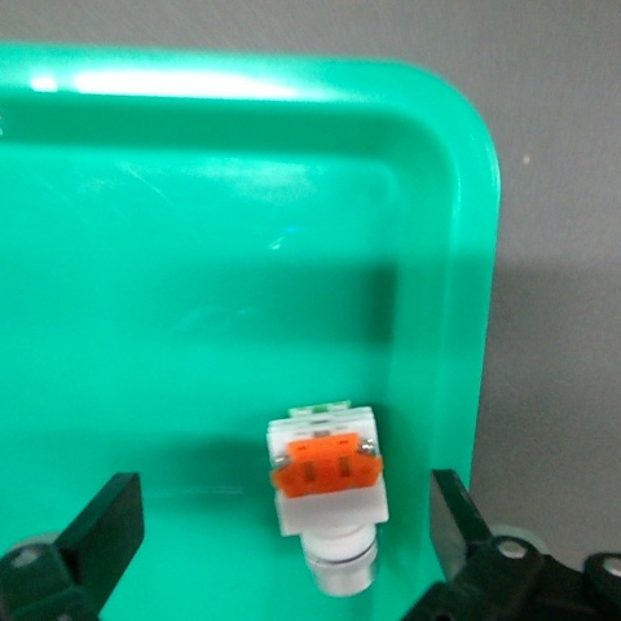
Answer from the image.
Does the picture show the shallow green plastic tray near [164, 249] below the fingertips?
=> no
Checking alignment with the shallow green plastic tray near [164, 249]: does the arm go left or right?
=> left
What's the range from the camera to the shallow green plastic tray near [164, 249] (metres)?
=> 0.179
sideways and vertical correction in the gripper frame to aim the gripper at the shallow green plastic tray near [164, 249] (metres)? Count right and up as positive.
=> -0.045, 0.085
